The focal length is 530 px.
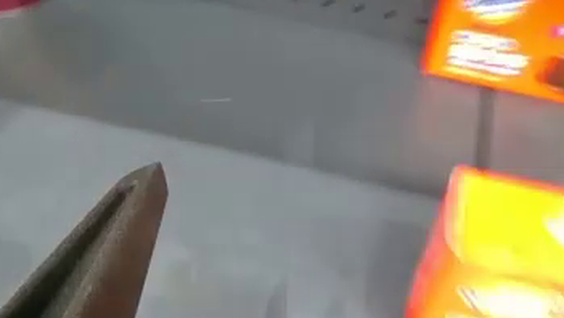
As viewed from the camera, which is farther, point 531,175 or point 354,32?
point 354,32

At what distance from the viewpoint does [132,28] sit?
1.464ft

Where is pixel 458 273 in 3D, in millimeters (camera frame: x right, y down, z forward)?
(70, 46, 201)

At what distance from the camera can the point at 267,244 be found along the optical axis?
1.026ft

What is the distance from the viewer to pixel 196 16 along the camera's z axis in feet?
1.479

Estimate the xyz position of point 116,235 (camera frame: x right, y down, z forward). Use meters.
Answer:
(-0.030, 0.014, 0.097)

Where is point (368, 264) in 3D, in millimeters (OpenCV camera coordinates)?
(51, 62, 303)

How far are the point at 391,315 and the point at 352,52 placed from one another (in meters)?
0.221

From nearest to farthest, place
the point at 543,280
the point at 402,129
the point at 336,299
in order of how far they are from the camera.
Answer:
the point at 543,280 < the point at 336,299 < the point at 402,129

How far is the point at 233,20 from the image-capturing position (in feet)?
1.470

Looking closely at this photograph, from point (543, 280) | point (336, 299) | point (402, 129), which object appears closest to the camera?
point (543, 280)

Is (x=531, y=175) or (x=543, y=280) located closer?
(x=543, y=280)

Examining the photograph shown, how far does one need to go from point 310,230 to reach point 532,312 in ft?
0.471

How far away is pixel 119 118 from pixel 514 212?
27.8 centimetres

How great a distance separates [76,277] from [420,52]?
0.374m

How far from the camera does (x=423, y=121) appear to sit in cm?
37.9

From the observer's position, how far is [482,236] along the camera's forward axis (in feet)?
0.648

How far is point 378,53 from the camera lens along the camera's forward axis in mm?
419

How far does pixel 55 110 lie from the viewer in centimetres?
38.8

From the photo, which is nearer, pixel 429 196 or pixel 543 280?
pixel 543 280

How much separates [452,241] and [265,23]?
0.296 metres

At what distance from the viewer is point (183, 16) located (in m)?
0.453

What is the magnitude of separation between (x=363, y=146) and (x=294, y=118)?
0.055 m
